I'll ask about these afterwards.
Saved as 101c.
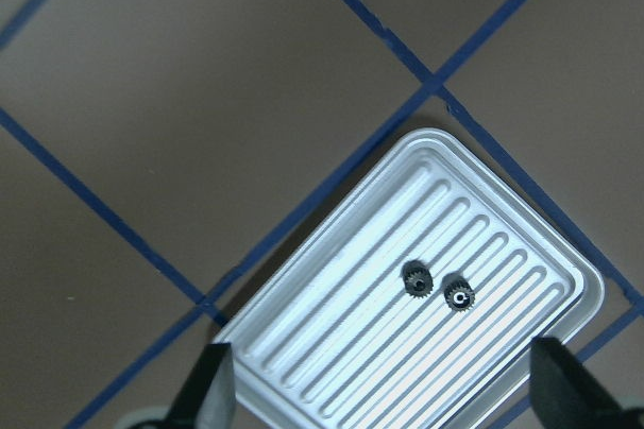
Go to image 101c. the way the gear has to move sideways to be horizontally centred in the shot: left.
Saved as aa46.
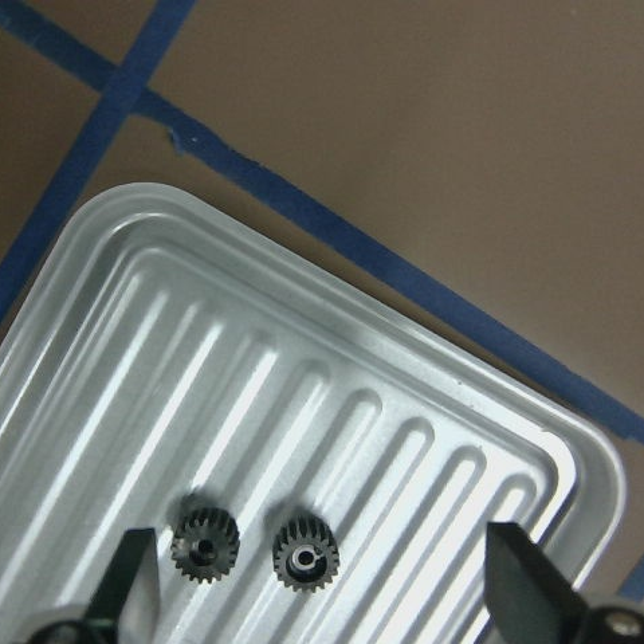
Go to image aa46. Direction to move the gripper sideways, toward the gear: left.
